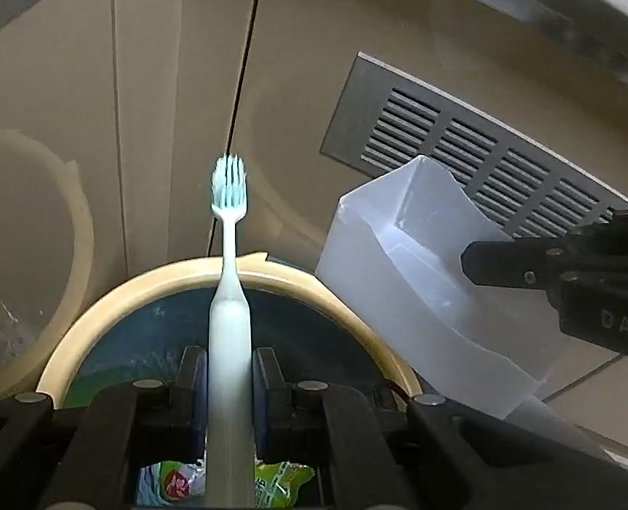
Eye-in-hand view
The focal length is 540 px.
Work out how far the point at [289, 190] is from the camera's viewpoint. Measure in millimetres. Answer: approximately 393 millimetres
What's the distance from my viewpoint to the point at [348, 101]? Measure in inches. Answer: approximately 12.2 inches
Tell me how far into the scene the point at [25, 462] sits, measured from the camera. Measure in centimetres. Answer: approximately 7.4 centimetres
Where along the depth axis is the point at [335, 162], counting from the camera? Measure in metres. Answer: approximately 0.355 metres
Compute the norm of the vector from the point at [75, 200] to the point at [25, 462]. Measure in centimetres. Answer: approximately 23.5 centimetres
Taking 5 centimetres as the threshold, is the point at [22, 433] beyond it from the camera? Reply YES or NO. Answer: YES
